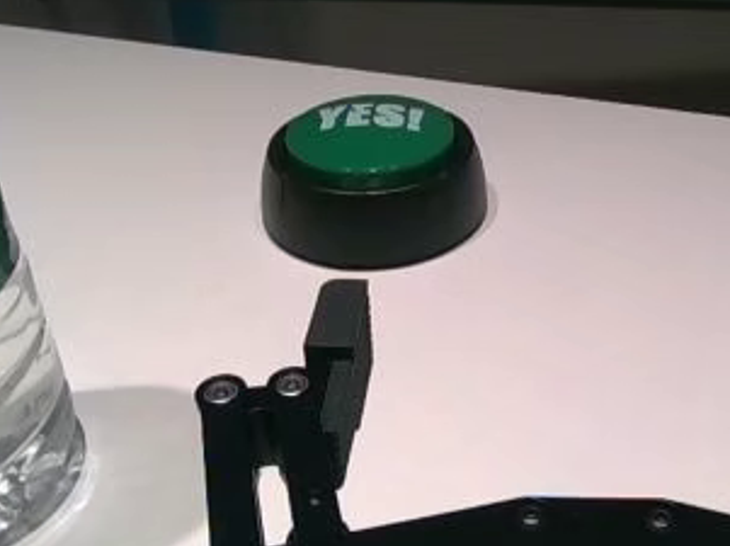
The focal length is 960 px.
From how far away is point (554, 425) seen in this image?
0.910 ft

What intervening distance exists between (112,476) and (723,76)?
76.4 cm

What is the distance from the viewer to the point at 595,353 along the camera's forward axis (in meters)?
0.302

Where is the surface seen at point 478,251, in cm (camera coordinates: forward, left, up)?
(35.6, -4.3, 0.8)

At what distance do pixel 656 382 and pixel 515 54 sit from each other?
696 mm

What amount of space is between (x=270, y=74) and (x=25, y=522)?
295 millimetres

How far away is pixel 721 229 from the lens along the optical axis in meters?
0.354

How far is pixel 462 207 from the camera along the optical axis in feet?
1.162

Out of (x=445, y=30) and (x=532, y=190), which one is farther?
(x=445, y=30)

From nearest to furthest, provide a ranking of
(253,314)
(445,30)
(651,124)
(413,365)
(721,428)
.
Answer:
(721,428)
(413,365)
(253,314)
(651,124)
(445,30)

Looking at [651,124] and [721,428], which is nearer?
[721,428]

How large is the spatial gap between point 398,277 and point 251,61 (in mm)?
219

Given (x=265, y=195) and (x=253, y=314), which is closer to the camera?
(x=253, y=314)

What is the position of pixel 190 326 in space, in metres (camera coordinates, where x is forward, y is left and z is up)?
(0.333, 0.057, -0.017)

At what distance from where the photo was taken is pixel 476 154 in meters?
0.360

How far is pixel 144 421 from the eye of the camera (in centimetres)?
29.7

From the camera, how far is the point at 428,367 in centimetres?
30.5

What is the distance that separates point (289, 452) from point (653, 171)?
0.294m

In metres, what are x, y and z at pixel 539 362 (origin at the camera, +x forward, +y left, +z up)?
(0.301, -0.055, -0.028)

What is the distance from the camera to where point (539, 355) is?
304mm

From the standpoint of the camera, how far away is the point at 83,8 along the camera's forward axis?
35.81 inches

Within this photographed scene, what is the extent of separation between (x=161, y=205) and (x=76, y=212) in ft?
0.109

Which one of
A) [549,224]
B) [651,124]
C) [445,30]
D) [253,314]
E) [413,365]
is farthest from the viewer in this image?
[445,30]
